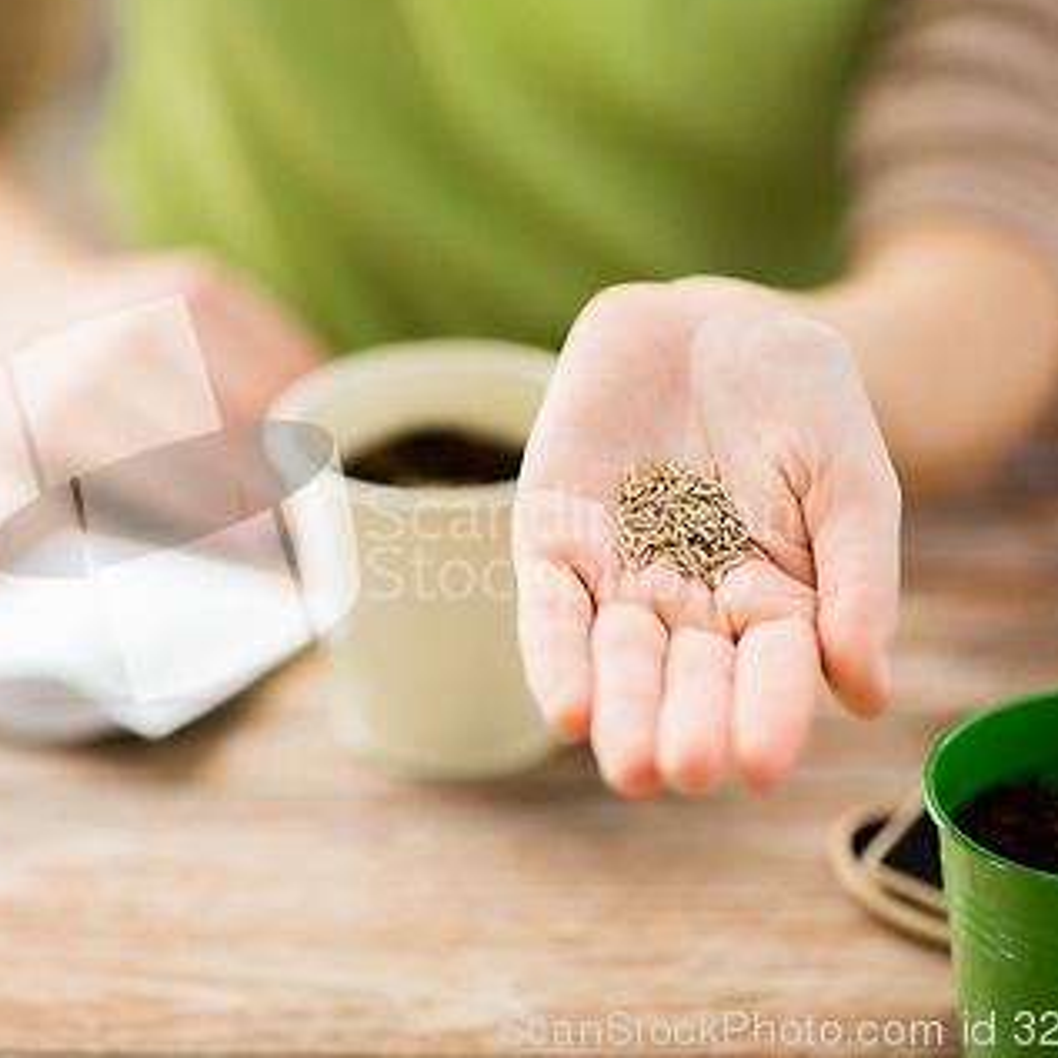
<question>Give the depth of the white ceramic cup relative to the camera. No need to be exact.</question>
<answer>657 mm</answer>
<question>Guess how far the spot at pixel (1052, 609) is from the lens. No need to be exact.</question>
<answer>734 mm</answer>
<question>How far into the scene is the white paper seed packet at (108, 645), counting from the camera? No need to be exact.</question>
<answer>729 mm</answer>
